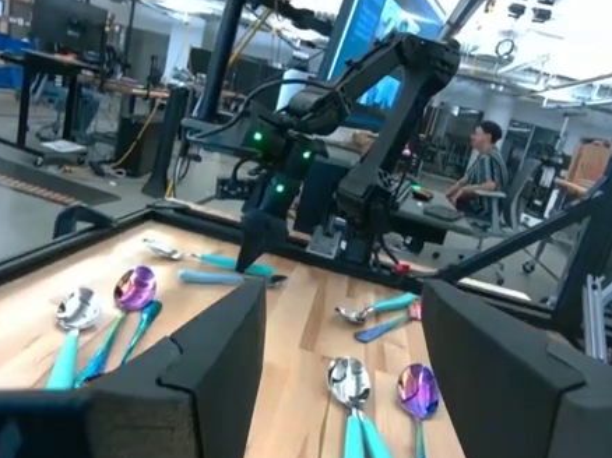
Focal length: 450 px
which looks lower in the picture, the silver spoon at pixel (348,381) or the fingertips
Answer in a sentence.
The silver spoon at pixel (348,381) is lower in the picture.
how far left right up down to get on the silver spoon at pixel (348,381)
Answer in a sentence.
The lateral and vertical move bringing the gripper in line with the silver spoon at pixel (348,381) is 31 mm right and 240 mm down.
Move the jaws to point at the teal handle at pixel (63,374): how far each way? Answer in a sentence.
The gripper is lined up with the teal handle at pixel (63,374) once it moves 201 mm left and 182 mm down.
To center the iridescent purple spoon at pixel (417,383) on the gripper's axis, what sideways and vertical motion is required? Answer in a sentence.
The horizontal and vertical correction to target the iridescent purple spoon at pixel (417,383) is 103 mm right and 256 mm down.
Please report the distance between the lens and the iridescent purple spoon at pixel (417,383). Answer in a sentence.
The iridescent purple spoon at pixel (417,383) lies at roughly 456 mm from the camera.
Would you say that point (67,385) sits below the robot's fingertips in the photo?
Yes.
